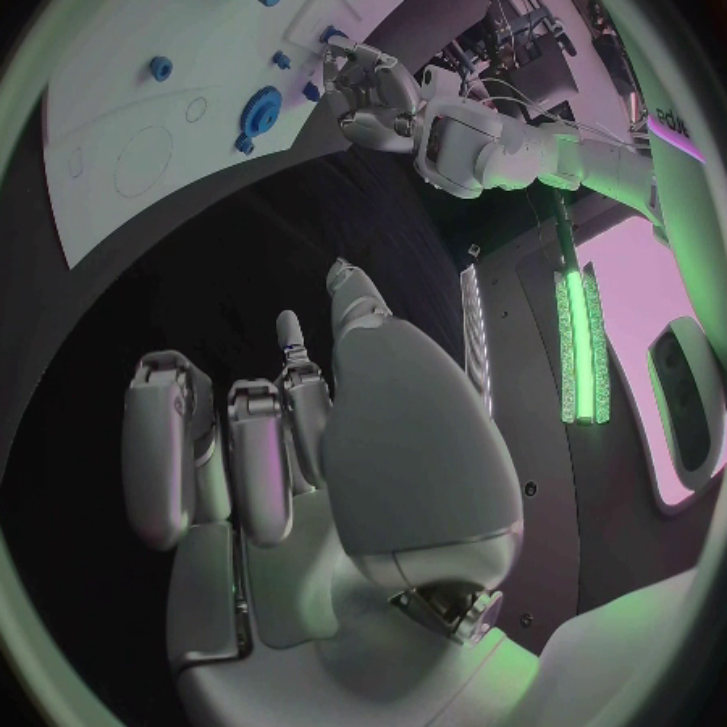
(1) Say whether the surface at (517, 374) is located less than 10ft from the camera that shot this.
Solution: Yes
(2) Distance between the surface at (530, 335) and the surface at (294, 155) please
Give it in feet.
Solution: 6ft
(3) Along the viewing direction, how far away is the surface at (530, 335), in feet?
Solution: 5ft
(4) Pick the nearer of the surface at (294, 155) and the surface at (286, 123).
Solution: The surface at (286, 123)
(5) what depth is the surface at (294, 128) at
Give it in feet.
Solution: 1ft
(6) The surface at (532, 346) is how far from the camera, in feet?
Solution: 5ft
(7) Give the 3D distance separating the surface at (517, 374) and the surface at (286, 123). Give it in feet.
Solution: 6ft
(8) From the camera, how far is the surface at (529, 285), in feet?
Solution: 6ft
